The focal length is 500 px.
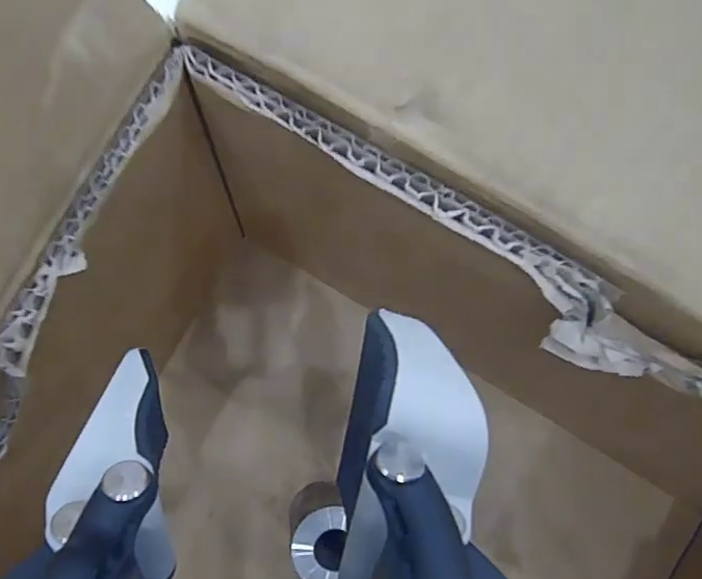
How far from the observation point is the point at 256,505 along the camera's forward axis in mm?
258

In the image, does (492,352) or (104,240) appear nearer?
(104,240)

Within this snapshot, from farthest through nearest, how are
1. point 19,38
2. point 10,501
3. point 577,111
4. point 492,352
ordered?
point 492,352 > point 10,501 > point 577,111 > point 19,38

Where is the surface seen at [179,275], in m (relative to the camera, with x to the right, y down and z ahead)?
(-0.075, -0.004, 0.213)

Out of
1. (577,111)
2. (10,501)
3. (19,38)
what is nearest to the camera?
(19,38)

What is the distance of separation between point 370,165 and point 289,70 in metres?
0.031

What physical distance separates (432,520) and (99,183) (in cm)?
11.2

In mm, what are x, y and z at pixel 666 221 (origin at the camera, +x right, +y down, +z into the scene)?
(71, -15, 124)

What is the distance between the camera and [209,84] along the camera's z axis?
0.429 ft

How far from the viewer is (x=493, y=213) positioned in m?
0.129

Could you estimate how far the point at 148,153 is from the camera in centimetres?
13.7

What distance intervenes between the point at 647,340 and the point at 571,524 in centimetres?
18.8

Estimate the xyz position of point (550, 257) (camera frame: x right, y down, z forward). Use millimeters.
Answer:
(47, -7, 128)

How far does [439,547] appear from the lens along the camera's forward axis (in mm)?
74

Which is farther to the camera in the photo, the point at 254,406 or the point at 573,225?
the point at 254,406

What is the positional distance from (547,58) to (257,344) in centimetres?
19.4

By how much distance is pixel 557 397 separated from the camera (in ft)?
0.764

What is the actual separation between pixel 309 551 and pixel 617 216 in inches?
6.79

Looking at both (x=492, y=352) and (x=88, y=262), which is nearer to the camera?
(x=88, y=262)

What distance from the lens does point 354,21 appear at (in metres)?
0.124

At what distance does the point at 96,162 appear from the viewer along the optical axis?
0.403ft

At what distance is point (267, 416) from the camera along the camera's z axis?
0.869 feet

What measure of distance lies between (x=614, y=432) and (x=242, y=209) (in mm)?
194
